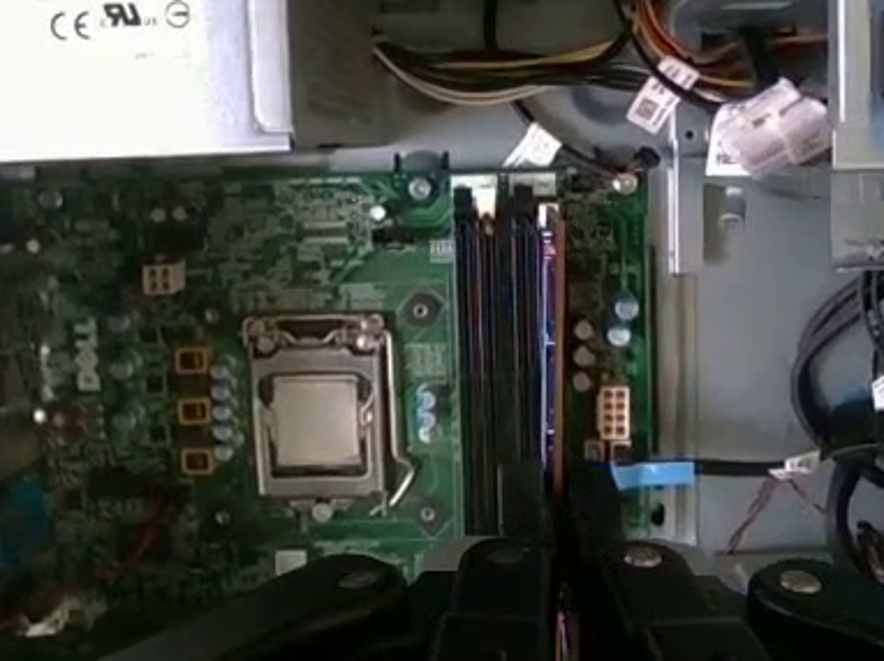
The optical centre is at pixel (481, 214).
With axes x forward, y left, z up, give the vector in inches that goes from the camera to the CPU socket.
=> (12.8, 2.3, -2.1)
